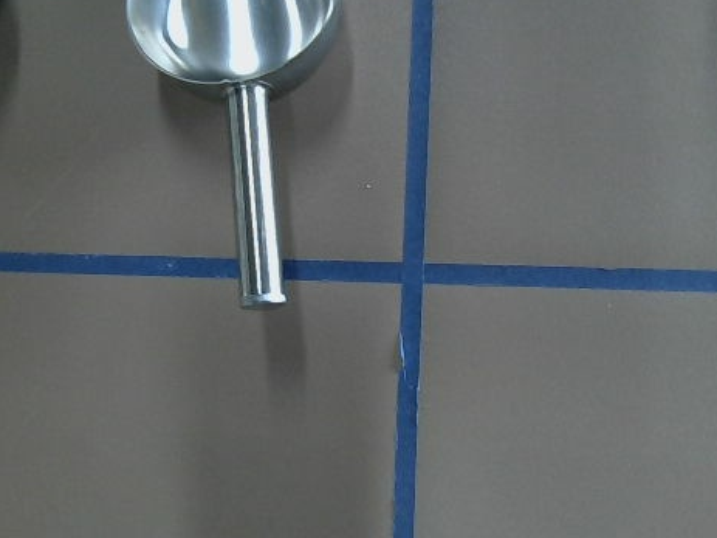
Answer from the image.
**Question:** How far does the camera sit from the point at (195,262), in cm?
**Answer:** 35.3 centimetres

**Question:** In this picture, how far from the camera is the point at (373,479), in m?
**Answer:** 0.336 metres

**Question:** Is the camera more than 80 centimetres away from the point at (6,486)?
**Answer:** nope

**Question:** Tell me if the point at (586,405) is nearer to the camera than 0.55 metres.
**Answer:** yep

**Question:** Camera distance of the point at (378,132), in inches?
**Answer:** 13.7 inches

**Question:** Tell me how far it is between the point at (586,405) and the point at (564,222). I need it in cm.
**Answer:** 8.5 centimetres

